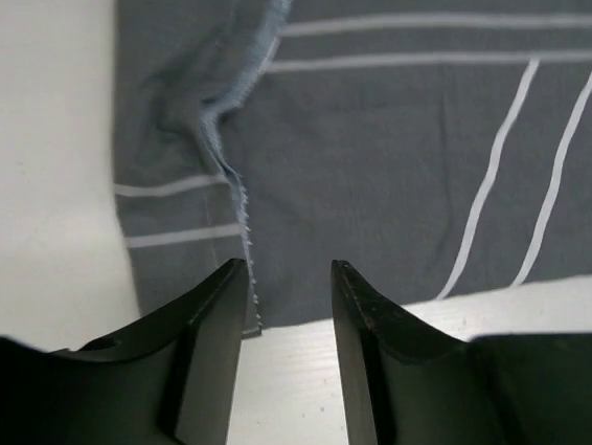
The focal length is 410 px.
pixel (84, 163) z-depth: 23.2 cm
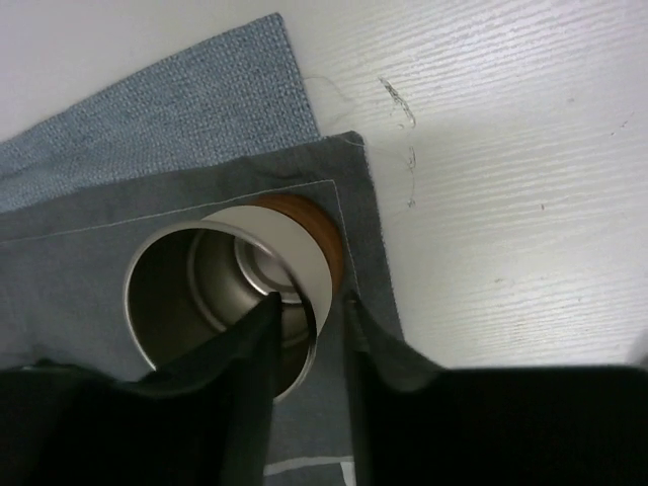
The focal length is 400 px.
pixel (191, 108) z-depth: 21.1 cm
